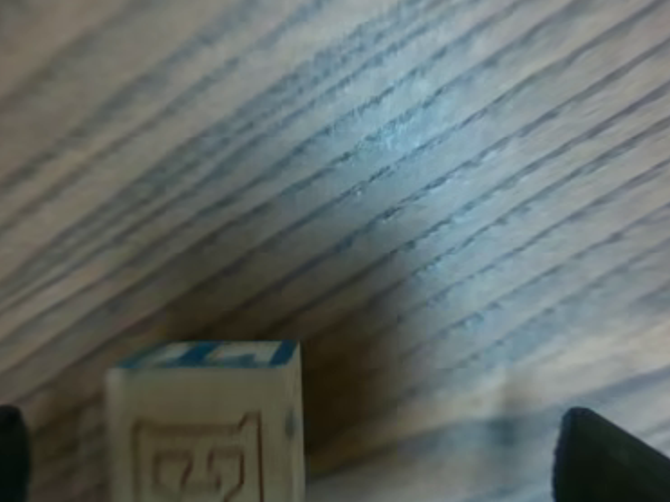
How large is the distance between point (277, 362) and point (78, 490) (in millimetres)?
61

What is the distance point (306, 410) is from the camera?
0.123 meters

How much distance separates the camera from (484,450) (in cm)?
12.3

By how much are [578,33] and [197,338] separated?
0.331 ft

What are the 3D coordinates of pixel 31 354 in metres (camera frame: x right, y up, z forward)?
(-0.066, -0.022, 0.122)

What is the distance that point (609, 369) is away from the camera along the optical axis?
0.404ft

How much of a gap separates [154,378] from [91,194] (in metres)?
0.050

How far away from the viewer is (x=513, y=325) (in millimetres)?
123

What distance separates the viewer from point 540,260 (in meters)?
0.123

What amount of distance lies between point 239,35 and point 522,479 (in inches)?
4.28

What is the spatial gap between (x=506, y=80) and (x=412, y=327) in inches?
2.14

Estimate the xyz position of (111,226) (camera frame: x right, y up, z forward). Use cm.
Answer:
(-4.8, 0.5, 12.2)

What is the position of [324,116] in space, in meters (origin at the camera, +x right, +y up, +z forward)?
(-0.003, 0.028, 0.123)

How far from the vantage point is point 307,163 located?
123 millimetres

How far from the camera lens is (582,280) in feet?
0.404

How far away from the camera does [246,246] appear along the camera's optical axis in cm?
12.3

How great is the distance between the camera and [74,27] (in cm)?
12.2

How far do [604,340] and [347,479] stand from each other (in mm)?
59
